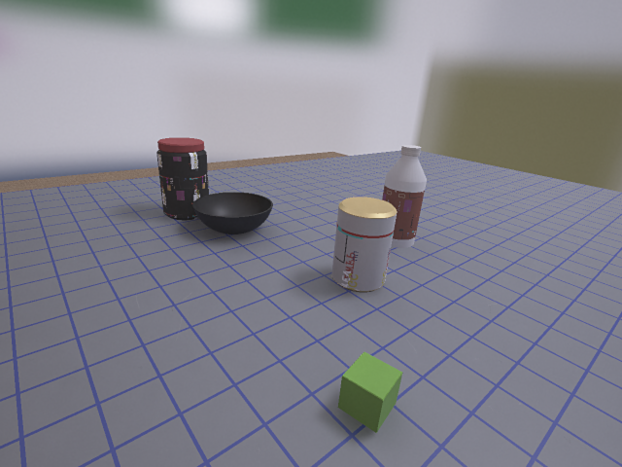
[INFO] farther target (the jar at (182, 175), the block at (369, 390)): jar
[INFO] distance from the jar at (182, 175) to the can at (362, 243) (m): 0.359
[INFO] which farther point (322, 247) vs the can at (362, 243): point (322, 247)
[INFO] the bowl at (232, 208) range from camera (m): 0.661
